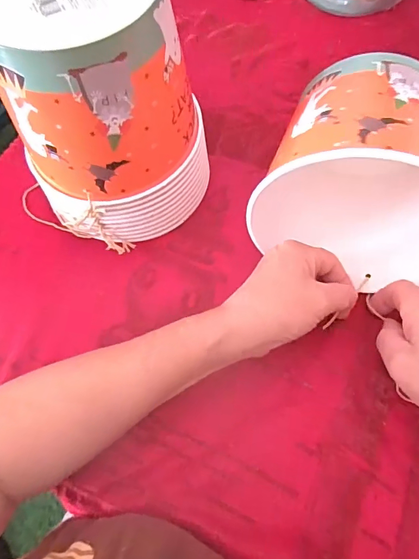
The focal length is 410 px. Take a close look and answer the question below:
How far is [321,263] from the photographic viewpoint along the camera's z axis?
326 millimetres

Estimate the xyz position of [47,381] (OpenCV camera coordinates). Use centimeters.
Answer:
(-11.5, 7.2, 29.2)

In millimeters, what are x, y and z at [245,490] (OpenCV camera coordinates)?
(27, 156, 311)

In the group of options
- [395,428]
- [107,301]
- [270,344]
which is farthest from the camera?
[107,301]

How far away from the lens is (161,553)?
0.247 m

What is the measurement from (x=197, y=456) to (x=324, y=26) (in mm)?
529

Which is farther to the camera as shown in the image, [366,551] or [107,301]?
[107,301]

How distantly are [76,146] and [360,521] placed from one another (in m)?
0.341

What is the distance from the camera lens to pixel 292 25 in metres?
0.514

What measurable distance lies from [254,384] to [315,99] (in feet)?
0.763

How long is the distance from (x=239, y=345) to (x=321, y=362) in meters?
0.100

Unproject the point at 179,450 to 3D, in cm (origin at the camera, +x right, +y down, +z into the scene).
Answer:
(-2.4, 13.2, 32.4)

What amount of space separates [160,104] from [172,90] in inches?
0.65

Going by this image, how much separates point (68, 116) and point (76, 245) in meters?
0.168

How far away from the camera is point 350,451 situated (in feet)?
1.064

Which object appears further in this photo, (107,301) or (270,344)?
(107,301)

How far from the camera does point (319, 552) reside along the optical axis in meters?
0.298

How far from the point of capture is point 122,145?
0.970ft

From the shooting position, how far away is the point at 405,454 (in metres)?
0.321

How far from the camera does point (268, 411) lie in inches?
13.06

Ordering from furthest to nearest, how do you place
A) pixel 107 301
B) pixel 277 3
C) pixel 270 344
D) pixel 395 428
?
pixel 277 3
pixel 107 301
pixel 395 428
pixel 270 344

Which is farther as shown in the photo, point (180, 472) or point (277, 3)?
point (277, 3)

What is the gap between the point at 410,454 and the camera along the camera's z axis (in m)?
0.321
